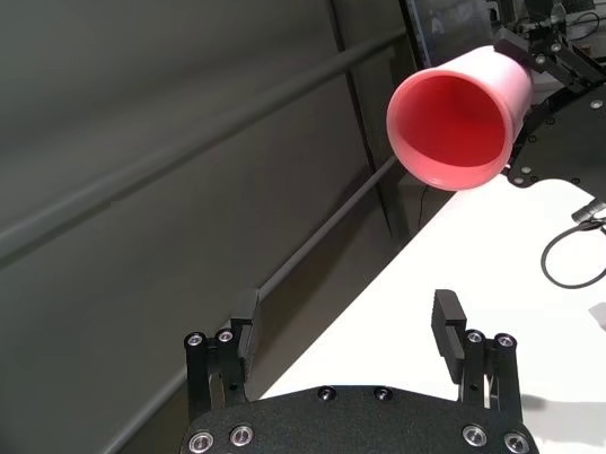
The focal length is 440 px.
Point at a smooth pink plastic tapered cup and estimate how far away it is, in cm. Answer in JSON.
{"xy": [459, 119], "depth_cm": 27.4}
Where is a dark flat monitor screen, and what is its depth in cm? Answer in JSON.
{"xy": [445, 7], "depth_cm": 116.6}
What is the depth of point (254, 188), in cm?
114.1
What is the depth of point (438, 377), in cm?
46.2
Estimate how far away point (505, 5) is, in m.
2.821
